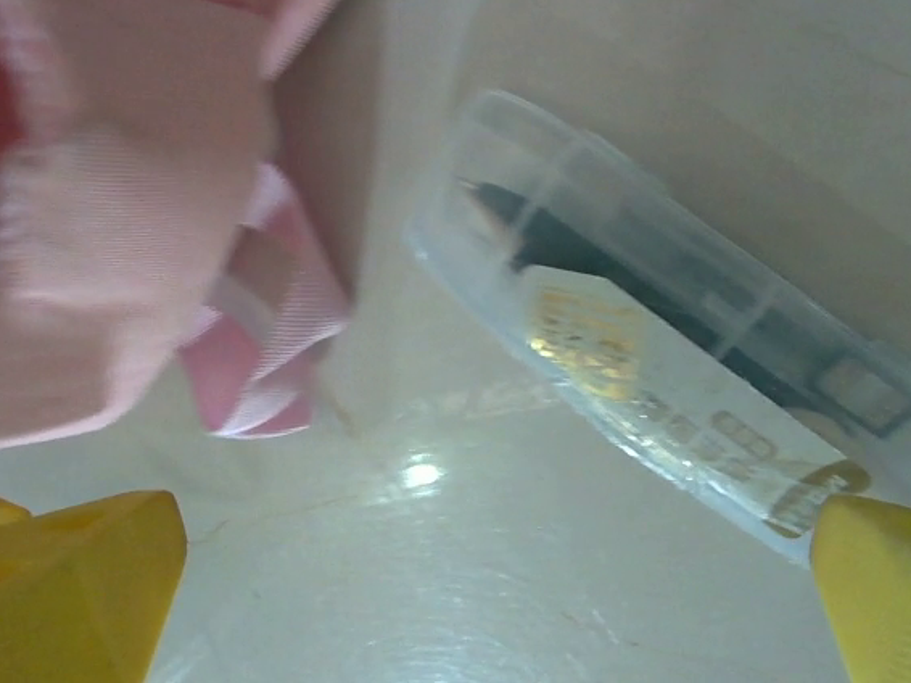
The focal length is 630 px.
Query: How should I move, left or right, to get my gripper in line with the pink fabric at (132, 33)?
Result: left
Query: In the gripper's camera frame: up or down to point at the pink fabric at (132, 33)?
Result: up
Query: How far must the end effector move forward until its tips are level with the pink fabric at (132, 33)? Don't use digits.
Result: four centimetres
